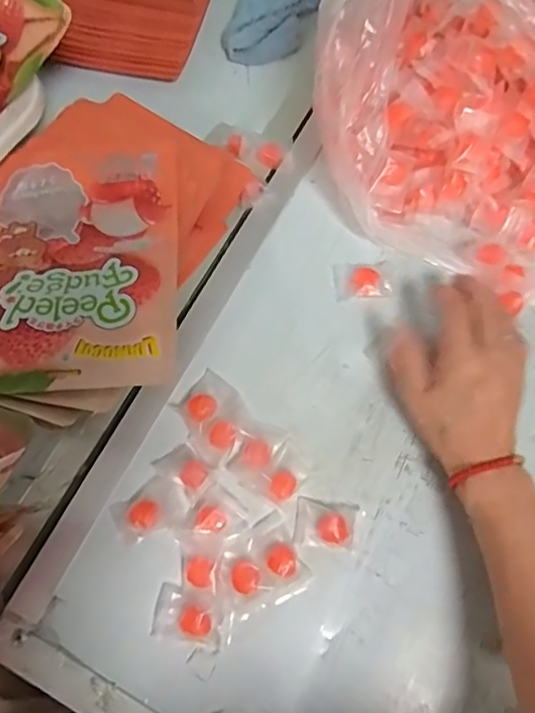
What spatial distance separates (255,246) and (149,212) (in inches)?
3.68

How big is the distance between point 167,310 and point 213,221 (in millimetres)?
113

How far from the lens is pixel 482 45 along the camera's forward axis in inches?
16.21

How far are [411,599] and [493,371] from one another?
17.2 cm

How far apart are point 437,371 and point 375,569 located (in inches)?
5.90

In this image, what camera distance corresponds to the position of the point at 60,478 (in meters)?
0.405

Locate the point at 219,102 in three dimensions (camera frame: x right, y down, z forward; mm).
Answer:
(-48, -252, 529)

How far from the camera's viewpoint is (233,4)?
0.562 meters

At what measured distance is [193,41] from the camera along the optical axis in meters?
0.531

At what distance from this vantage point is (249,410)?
42.4cm

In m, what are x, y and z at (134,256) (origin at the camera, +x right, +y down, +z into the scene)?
(-0.103, -0.078, 0.413)

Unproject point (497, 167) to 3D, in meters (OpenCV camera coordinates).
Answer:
(0.188, -0.155, 0.435)

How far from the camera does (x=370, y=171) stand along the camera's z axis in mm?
443

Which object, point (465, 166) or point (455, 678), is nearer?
point (455, 678)

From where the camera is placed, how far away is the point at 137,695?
360mm

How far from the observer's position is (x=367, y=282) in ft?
1.455

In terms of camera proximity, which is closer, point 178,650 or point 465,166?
point 178,650

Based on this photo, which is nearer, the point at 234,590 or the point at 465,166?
the point at 234,590

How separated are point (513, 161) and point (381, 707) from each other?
0.423 metres

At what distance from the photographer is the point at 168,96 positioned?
0.538 m

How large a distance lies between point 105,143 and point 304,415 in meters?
0.293
